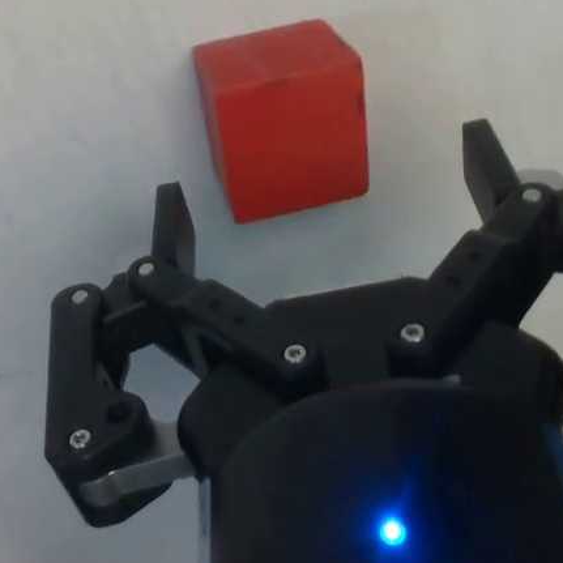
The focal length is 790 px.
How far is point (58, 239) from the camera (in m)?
0.32
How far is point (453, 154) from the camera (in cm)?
33.5
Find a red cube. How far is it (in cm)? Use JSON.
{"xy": [282, 96], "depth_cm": 25.2}
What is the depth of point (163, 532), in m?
0.42
